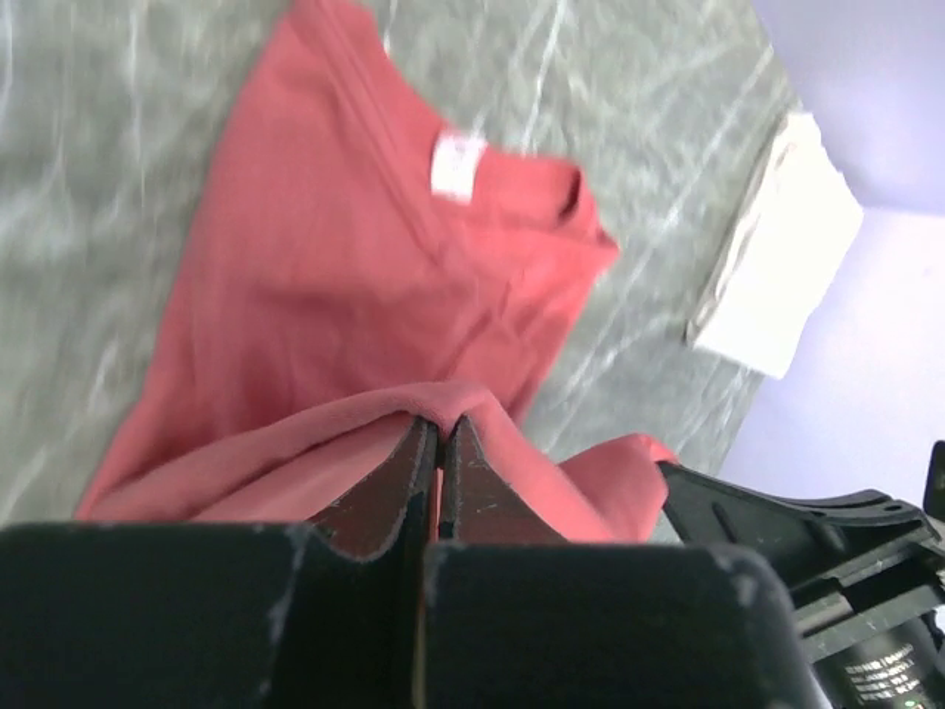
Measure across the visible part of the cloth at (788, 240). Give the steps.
Actual size ≈ 20.9 cm
Opposite edges: (736, 361), (826, 154)
Size in the image = sqrt((826 - 736)^2 + (361 - 154)^2) = 226 px
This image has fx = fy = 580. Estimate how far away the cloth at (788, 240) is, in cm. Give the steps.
Distance from the camera = focal length * actual size / size in the image = 580 * 20.9 / 226 = 53.6 cm
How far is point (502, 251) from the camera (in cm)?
32.6
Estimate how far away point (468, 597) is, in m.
0.031
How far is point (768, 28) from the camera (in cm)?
42.1
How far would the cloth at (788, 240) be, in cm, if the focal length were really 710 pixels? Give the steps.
Distance from the camera = focal length * actual size / size in the image = 710 * 20.9 / 226 = 65.7 cm
